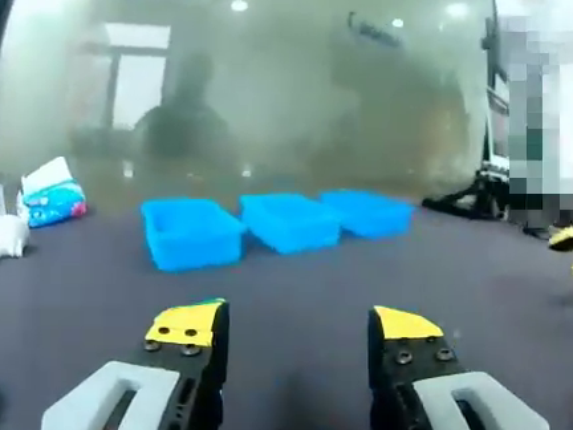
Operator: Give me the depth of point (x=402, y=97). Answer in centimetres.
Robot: Close to 82.3 centimetres.
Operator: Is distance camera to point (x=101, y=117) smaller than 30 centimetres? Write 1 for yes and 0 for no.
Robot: 0
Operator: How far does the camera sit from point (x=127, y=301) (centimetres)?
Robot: 24.4 centimetres.
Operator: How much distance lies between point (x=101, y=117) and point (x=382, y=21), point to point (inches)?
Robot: Roughly 33.1 inches in a straight line.
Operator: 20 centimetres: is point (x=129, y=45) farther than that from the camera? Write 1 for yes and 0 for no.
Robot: 1
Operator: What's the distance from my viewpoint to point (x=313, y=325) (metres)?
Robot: The depth is 0.248 metres.
